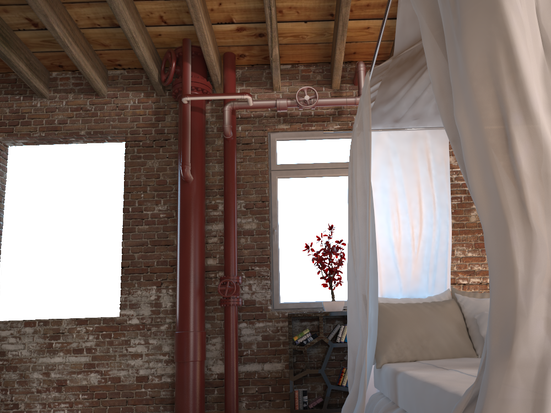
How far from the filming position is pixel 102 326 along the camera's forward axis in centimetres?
453

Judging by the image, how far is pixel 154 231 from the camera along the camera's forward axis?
4733 millimetres

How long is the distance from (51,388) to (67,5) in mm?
3327

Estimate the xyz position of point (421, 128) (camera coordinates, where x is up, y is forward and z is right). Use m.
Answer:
(0.55, 3.46, 1.04)

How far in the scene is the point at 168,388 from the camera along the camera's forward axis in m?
4.35

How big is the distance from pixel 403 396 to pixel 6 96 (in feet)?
16.1

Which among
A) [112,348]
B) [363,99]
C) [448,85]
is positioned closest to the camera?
[448,85]

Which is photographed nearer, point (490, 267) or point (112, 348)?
point (490, 267)

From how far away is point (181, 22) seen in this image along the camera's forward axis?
4.49 m

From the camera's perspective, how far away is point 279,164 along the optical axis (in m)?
4.93

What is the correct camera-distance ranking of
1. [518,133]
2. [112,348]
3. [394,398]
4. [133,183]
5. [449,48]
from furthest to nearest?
1. [133,183]
2. [112,348]
3. [394,398]
4. [449,48]
5. [518,133]

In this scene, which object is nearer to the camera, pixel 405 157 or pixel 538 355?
pixel 538 355

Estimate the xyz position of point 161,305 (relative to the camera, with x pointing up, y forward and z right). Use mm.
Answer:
(-928, 4552, -1066)

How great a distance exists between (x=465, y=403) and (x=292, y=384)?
3.07 m

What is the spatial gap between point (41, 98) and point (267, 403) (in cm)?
376

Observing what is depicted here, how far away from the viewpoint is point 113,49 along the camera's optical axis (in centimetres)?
486

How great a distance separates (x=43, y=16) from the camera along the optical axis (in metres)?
4.00

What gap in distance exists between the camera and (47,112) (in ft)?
16.8

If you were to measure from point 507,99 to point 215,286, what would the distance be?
12.3ft

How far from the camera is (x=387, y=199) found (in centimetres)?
341

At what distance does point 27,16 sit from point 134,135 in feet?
4.23

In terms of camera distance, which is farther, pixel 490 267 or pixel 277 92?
pixel 277 92

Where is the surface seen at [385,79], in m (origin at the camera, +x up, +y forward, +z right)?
(0.77, 3.00, 0.67)
